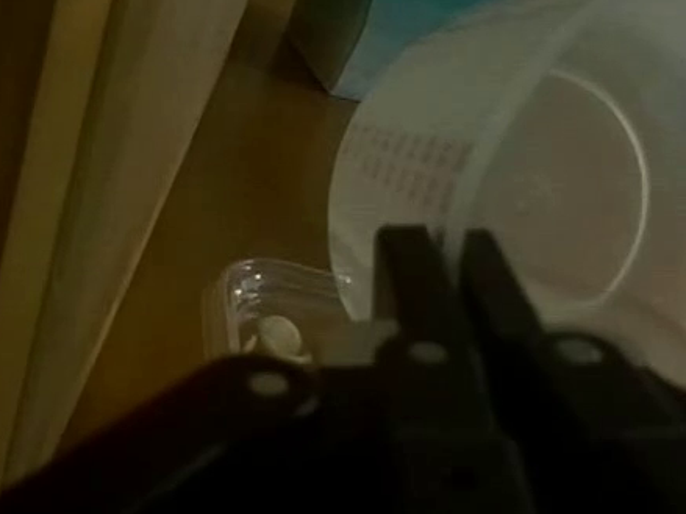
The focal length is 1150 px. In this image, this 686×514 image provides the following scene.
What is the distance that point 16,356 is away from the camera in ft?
0.749

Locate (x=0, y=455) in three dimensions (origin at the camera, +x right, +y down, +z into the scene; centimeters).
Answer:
(-7.4, 4.3, 24.5)

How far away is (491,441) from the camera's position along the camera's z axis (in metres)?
0.107

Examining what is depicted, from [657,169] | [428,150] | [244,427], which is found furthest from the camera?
[657,169]

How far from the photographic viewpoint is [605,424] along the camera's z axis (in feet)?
0.380

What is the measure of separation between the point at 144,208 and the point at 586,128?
0.229m

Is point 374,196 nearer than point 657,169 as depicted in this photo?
Yes

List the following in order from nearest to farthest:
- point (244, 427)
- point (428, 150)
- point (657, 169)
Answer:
point (244, 427) → point (428, 150) → point (657, 169)

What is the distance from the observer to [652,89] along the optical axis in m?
0.238

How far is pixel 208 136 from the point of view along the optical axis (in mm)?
664

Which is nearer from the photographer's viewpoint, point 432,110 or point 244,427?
point 244,427

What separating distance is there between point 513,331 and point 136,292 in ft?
1.215

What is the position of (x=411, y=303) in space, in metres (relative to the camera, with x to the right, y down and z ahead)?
(0.008, 0.006, 0.146)

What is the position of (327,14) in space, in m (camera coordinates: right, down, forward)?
(-0.012, -0.176, 0.823)

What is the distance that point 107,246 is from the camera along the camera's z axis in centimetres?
31.8

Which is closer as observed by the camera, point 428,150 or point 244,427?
point 244,427

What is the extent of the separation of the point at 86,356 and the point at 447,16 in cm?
49.9

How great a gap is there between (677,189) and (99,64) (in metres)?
0.123

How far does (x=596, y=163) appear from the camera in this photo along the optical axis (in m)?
0.249

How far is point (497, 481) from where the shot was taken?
10.1cm

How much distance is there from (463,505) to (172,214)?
479mm

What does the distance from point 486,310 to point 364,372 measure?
0.021m

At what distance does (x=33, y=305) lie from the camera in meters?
0.231
